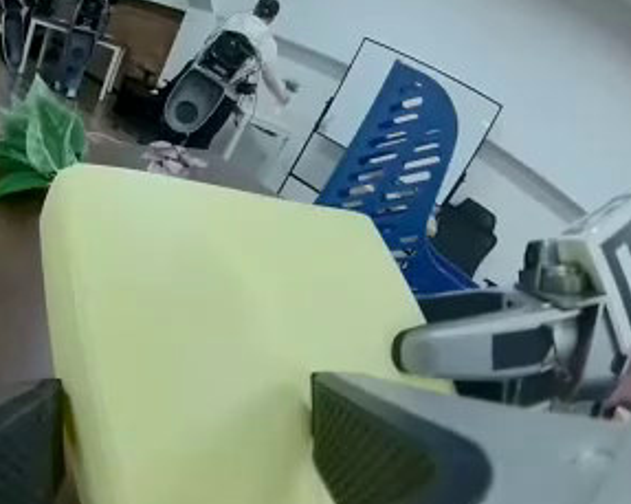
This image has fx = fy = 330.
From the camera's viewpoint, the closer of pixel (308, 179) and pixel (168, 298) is pixel (168, 298).
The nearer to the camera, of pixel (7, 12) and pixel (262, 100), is pixel (7, 12).
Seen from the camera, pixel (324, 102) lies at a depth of 2.86 meters.
